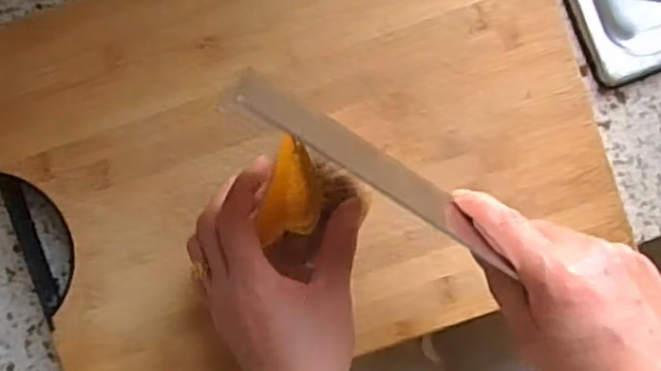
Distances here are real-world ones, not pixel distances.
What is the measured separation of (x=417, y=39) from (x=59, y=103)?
244 mm

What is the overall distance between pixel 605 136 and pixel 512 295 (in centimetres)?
20.1

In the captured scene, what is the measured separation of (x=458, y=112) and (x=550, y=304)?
6.94 inches

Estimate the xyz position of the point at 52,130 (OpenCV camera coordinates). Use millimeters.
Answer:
(-186, -37, 455)

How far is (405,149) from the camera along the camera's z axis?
46.5cm

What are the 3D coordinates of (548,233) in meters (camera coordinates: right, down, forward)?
(0.108, 0.024, 0.344)

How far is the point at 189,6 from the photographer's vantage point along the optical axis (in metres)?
0.46

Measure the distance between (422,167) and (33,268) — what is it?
0.28 m

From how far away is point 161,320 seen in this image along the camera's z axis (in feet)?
1.54

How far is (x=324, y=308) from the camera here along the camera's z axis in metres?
0.38

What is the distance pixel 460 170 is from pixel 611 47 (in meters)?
0.14

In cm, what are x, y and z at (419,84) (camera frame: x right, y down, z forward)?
(6.0, -6.8, 46.0)

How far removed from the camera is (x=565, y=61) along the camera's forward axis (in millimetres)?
458

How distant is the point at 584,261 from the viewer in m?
0.32

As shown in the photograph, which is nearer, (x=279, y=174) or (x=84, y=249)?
(x=279, y=174)

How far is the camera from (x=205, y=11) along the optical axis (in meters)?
0.46

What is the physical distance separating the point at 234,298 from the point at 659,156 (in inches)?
12.52

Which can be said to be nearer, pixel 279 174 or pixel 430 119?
pixel 279 174

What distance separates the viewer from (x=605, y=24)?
0.48m

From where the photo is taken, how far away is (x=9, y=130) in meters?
0.46

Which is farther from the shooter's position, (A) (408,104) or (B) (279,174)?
(A) (408,104)
